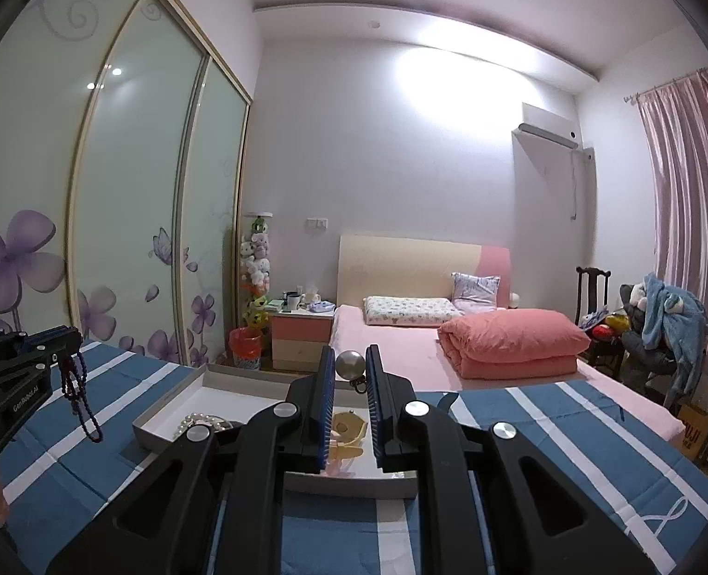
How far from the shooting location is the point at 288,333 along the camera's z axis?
200.9cm

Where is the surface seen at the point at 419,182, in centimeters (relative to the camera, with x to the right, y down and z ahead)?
(54.3, -86.5, 220.8)

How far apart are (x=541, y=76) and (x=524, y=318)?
2811mm

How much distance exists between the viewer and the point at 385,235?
2266 millimetres

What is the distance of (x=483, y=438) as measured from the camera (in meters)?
0.06

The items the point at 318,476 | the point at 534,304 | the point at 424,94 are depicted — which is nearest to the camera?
the point at 318,476

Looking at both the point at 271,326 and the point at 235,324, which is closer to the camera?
the point at 271,326

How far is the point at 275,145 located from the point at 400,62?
56.26 inches

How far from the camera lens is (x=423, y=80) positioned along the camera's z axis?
206.8cm

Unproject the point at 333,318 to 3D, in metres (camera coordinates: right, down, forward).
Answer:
(-0.145, 0.218, 2.007)

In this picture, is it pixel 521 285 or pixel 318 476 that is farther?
pixel 521 285

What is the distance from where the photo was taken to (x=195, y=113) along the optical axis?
1.28 m

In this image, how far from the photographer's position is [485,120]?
211.7 cm

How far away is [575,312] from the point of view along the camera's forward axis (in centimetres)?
234.8

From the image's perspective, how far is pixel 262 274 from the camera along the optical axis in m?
2.11

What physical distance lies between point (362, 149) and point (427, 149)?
55.7 cm

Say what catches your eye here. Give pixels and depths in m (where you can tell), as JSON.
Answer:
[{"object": "small metal ball", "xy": [350, 364], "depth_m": 0.119}, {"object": "cloth", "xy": [559, 426], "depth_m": 0.317}, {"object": "beads", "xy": [79, 399]}, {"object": "tray", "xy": [184, 388], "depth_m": 0.357}]

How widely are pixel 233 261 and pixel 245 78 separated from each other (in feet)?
5.28
